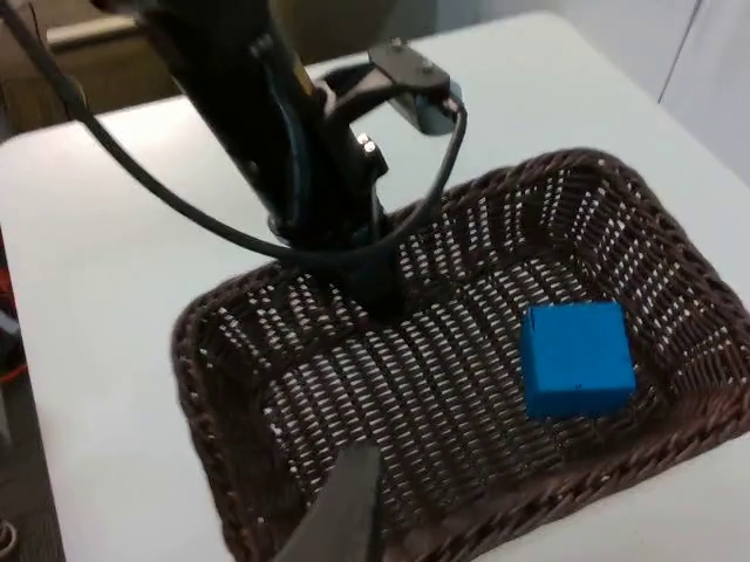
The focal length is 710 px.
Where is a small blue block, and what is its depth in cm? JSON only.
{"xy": [577, 365], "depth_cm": 47.9}
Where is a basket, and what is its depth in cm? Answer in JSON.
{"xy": [290, 377], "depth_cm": 54.7}
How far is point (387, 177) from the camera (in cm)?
72.1
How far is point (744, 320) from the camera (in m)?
0.453
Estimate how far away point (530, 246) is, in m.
0.600
